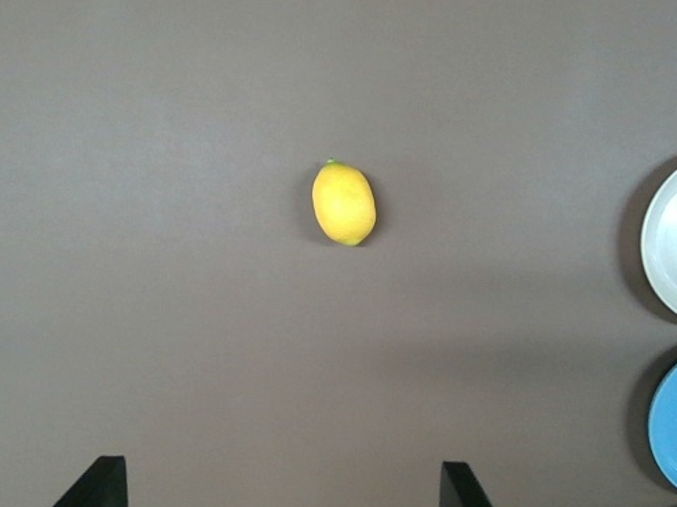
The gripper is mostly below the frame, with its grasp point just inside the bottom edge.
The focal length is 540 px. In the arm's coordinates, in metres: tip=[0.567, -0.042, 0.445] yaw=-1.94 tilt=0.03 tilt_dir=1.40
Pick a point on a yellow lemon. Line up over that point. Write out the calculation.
Yellow lemon: pixel (344, 205)
Spot straight below the gripper: (322, 304)
Offset right in the image ≈ 0.025 m
Offset up in the image ≈ 0.106 m
Image right, in the arm's axes = (cos(yaw), sin(yaw)) = (cos(-1.94), sin(-1.94)) = (-0.361, -0.933)
Image up, in the arm's axes = (-sin(yaw), cos(yaw)) = (0.933, -0.361)
Move = offset right × image right + offset up × image up = 0.025 × (-0.361, -0.933) + 0.106 × (0.933, -0.361) = (0.090, -0.062) m
New position = tip + move = (0.567, -0.042) + (0.090, -0.062) = (0.657, -0.104) m
Length of the move = √(0.090² + (-0.062)²) = 0.109 m
Lined up already (within 0.02 m)? 0.109 ≥ 0.02, so no
